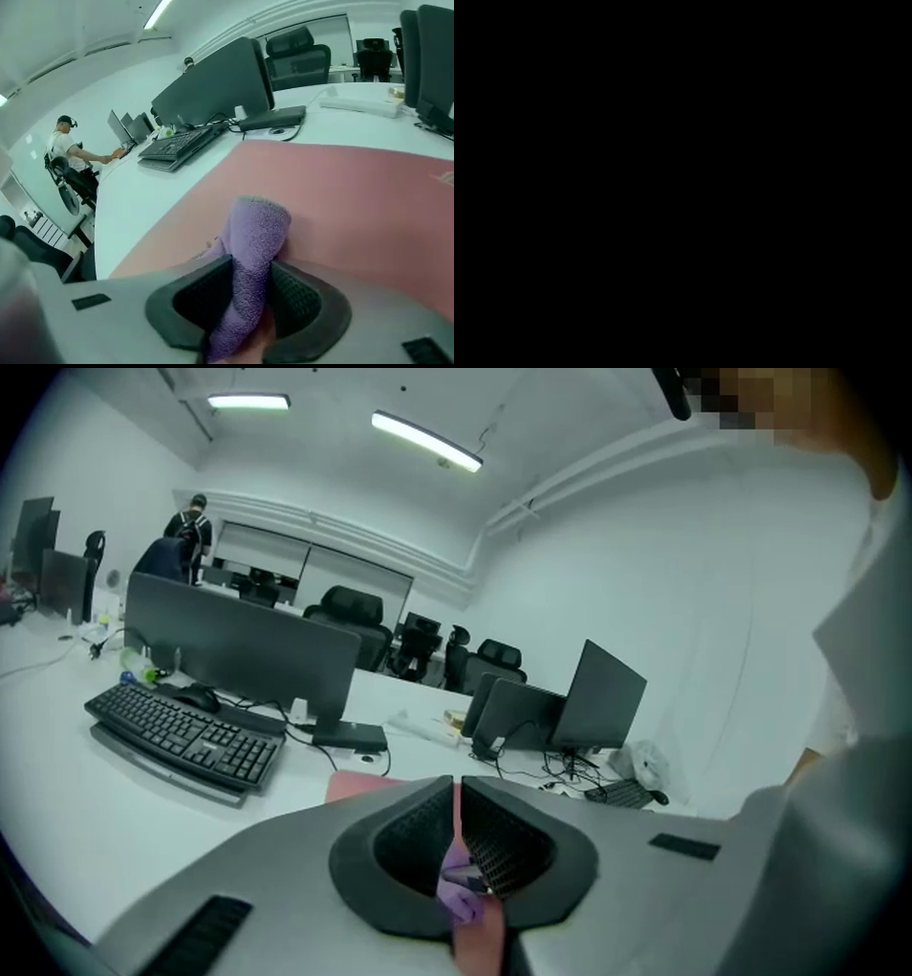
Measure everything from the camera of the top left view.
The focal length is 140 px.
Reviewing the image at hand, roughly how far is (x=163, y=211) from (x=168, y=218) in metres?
0.04

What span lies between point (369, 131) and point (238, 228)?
0.30 metres

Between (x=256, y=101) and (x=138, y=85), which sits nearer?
(x=256, y=101)

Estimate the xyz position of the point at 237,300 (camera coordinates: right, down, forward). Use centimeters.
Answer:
(0.4, 8.0, 8.1)

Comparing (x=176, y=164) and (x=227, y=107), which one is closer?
(x=176, y=164)

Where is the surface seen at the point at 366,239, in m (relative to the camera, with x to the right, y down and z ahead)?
(0.118, 0.051, 0.084)

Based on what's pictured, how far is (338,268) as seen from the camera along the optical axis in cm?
8.2

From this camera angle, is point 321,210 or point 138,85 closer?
point 321,210

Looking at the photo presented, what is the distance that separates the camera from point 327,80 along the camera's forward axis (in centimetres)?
65.7

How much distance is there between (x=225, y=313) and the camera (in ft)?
0.26

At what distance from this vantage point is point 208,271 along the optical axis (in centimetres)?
7.2

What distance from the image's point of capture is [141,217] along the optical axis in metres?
0.27

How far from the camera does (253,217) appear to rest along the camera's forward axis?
0.10 metres

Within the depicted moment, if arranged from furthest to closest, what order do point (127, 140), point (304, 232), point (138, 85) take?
point (138, 85) → point (127, 140) → point (304, 232)

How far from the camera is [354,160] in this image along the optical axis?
0.500ft

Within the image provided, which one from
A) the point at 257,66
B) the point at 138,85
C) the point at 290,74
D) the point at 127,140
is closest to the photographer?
the point at 257,66

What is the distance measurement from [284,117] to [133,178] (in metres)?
0.55

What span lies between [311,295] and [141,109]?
4382 mm

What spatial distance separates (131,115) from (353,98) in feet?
13.89

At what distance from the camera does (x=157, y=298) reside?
0.163 ft

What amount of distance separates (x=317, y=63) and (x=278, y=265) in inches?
43.37

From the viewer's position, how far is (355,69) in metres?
1.32

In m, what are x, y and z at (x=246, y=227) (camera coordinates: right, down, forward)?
(0.013, 0.031, 0.096)
